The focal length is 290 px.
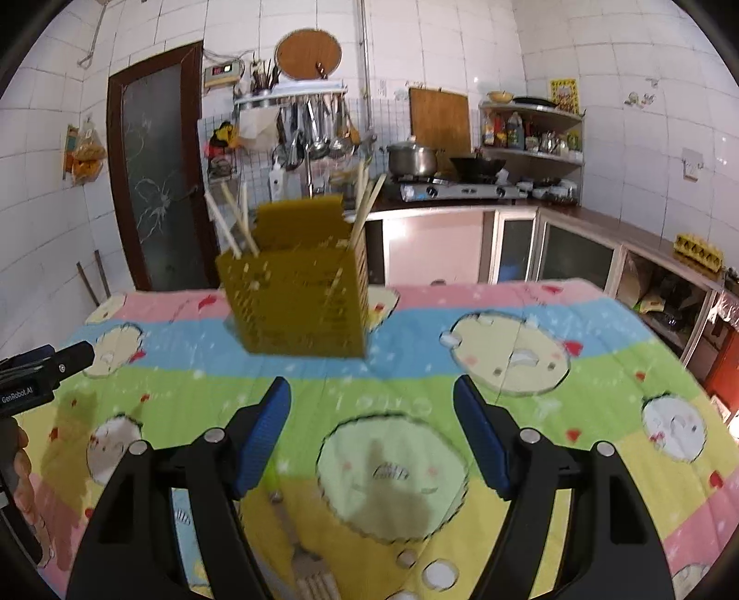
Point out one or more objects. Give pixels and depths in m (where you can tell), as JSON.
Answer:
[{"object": "pot", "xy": [410, 159], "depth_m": 1.198}, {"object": "dark door", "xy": [156, 161], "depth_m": 1.115}, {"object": "pale wooden fork-like utensil", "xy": [309, 576]}, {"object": "yellow perforated utensil caddy", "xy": [300, 309], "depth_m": 0.290}]

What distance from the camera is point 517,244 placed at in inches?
54.46

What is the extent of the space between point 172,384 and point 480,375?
34.7 centimetres

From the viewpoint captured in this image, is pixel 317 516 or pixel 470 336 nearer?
pixel 317 516

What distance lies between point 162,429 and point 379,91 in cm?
176.7

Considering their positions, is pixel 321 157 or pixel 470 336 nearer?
pixel 470 336

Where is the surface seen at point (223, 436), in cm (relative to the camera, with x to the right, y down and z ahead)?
(-4.4, 4.0, 7.0)

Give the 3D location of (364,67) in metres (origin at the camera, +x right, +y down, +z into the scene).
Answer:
(-0.038, -1.354, 1.217)

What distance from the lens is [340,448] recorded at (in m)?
0.21

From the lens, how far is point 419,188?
115.7 cm

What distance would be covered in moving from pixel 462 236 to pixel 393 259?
1.247ft

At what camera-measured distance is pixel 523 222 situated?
1.33 m

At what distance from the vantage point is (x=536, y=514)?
1.60 inches

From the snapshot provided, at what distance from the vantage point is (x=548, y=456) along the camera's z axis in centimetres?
5.8

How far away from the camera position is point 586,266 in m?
1.10

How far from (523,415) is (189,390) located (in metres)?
0.35

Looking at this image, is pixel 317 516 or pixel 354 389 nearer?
pixel 317 516

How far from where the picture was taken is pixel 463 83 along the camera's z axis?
1.41 metres
